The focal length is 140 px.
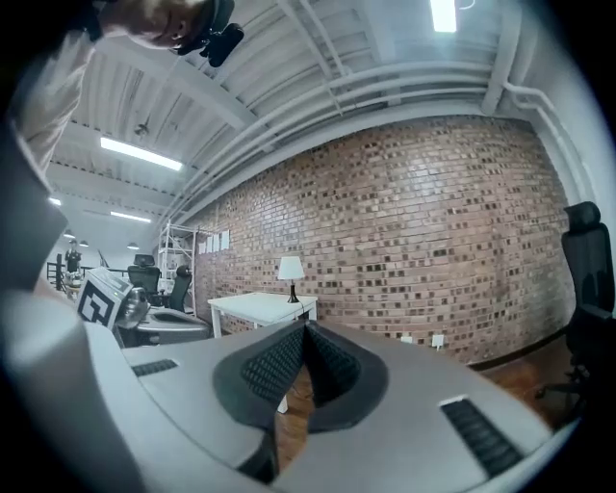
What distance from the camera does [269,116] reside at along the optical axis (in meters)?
1.15

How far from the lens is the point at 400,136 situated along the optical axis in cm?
103.1

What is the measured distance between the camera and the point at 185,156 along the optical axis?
71.13 inches

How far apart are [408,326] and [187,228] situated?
3727 millimetres

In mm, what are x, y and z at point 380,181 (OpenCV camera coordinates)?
(617, -545, 1109)

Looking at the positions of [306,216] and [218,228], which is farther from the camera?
[218,228]

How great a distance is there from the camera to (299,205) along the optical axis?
1.46m

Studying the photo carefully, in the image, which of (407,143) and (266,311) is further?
(407,143)

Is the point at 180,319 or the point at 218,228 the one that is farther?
the point at 218,228

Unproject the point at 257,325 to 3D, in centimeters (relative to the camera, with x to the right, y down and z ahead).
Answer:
(-54.9, 87.3, 142.2)

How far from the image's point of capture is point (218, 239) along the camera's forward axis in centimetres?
213.6

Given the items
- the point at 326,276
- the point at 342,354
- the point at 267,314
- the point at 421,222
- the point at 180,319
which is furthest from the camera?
the point at 326,276

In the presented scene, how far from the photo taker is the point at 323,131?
55.16 inches

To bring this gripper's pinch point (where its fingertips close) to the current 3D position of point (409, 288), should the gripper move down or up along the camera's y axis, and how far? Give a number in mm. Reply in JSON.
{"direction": "down", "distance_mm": 264}

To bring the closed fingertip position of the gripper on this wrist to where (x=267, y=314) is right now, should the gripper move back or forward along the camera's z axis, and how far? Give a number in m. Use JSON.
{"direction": "forward", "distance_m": 0.709}

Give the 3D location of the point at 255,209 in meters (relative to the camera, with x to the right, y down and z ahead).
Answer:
(-0.670, -0.461, 1.775)

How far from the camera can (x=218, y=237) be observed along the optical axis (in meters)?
2.14

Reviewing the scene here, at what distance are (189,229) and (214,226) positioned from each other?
0.86 metres

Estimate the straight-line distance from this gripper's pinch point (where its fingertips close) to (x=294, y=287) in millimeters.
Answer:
1060

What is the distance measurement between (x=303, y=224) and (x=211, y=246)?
1.84 metres

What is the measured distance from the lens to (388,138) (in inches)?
42.79

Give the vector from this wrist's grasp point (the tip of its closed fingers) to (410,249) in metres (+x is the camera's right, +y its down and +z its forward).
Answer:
(0.772, -0.021, 0.854)

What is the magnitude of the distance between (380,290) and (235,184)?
2.40m

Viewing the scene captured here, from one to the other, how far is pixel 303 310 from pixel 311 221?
792 millimetres

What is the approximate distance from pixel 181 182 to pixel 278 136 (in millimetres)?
2588

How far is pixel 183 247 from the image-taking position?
9.532 ft

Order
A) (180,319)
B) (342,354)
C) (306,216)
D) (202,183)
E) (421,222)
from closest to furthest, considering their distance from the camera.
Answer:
(342,354), (180,319), (421,222), (306,216), (202,183)
